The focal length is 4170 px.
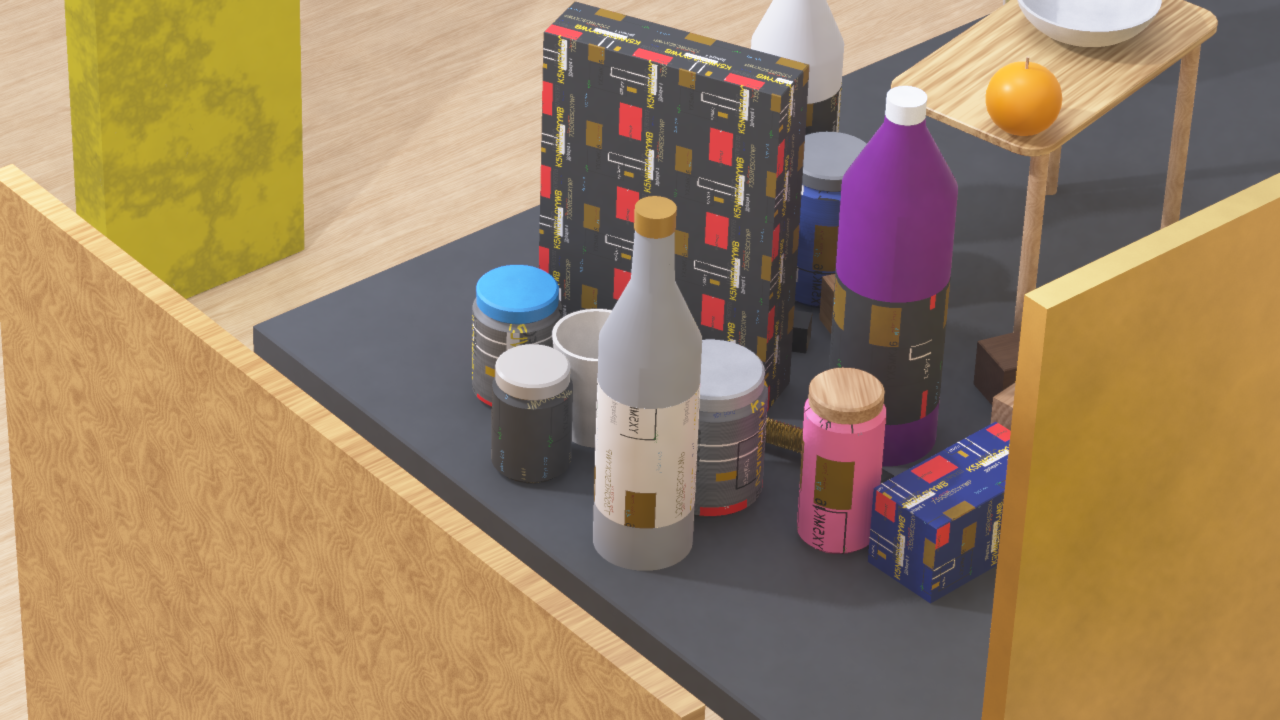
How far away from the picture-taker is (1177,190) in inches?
137.37

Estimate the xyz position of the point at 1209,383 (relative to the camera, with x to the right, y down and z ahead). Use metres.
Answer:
(0.372, 0.015, 2.724)

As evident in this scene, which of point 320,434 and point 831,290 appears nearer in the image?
point 320,434

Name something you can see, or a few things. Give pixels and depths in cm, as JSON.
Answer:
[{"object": "box", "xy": [683, 149], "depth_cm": 319.6}, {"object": "jar", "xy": [532, 414], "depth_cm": 317.6}]

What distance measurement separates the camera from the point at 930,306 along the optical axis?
10.426 ft

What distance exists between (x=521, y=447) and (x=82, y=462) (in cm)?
33.6

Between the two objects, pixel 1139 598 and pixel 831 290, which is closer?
pixel 1139 598

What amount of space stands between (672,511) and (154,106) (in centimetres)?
158.5

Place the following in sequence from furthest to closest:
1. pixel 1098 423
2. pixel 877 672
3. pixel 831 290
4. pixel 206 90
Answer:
1. pixel 206 90
2. pixel 831 290
3. pixel 877 672
4. pixel 1098 423

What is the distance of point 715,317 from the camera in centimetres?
326.9

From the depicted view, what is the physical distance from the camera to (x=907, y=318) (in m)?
3.17

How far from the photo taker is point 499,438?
3204 millimetres

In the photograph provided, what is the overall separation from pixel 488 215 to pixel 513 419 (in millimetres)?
1715

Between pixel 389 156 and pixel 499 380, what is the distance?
183.0 centimetres

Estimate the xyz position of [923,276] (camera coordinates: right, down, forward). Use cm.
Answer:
(21.4, -6.3, 315.6)

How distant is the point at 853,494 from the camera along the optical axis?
10.242 ft

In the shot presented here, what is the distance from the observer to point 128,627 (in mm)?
3232

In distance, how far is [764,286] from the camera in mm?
3231
